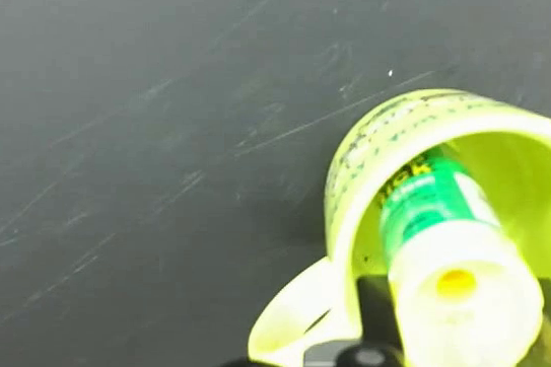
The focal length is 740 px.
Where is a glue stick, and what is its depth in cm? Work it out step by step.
Location: (468, 295)
Endpoints: (390, 280), (517, 249)
Size in the image = sqrt((517 - 390)^2 + (280 - 249)^2) = 131 px
True size: about 2.8 cm
Distance = focal length * true size / size in the image = 740 * 2.8 / 131 = 15.8 cm
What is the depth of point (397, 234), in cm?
17.8
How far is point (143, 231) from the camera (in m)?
0.290
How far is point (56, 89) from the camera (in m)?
0.273
